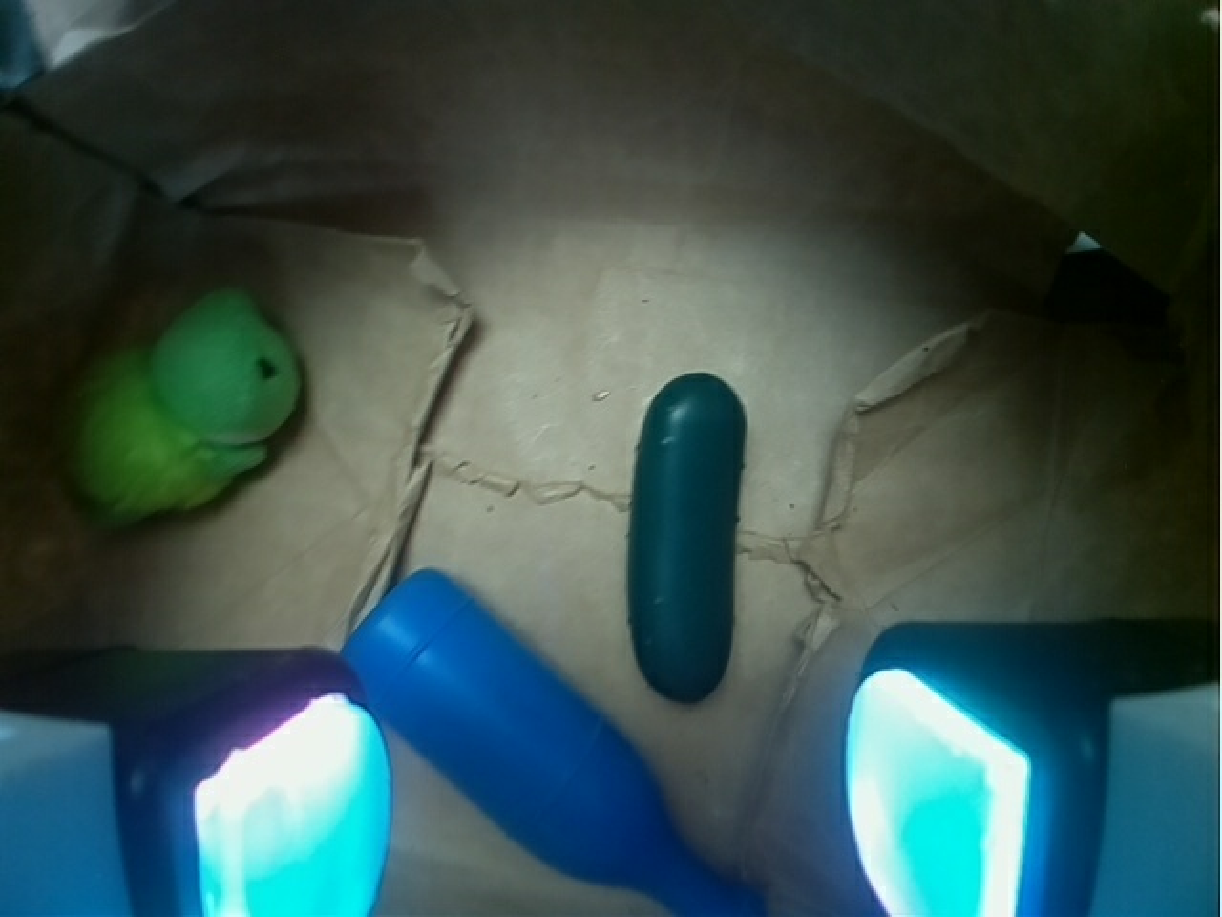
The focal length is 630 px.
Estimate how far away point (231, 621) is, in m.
0.167
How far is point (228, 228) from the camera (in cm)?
17.2
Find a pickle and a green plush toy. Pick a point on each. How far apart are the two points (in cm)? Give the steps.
Pickle: pixel (686, 535), depth ≈ 13.7 cm
Green plush toy: pixel (180, 413), depth ≈ 14.3 cm
Offset across the image ≈ 12.0 cm
Depth offset = 14.3 - 13.7 = 0.6 cm
Total distance = sqrt(offset across the image^2 + depth offset^2) = sqrt(12.0^2 + 0.6^2) = 12.0 cm
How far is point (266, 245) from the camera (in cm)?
17.1
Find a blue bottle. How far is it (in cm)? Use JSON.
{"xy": [514, 763], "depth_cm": 13.0}
